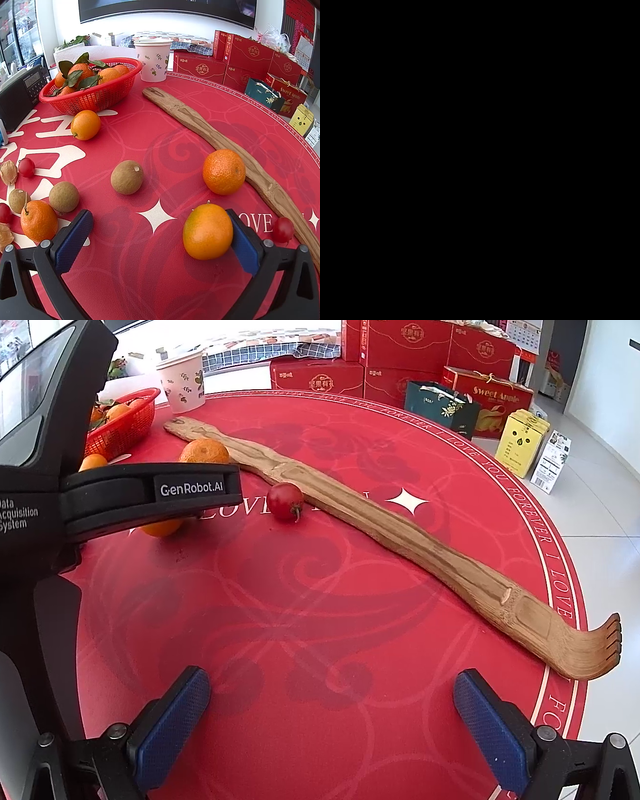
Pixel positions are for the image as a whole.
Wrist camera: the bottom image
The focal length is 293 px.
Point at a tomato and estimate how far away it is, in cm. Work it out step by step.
Position in the image: (285, 501)
Endpoints: (285, 482), (285, 523)
Apparent span = 523 - 482 = 41 px
True span ~ 2.3 cm
Distance = focal length * true span / apparent span = 293 * 2.3 / 41 = 16.4 cm
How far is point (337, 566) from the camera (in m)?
0.147
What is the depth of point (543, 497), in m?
0.944
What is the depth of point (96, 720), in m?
0.094
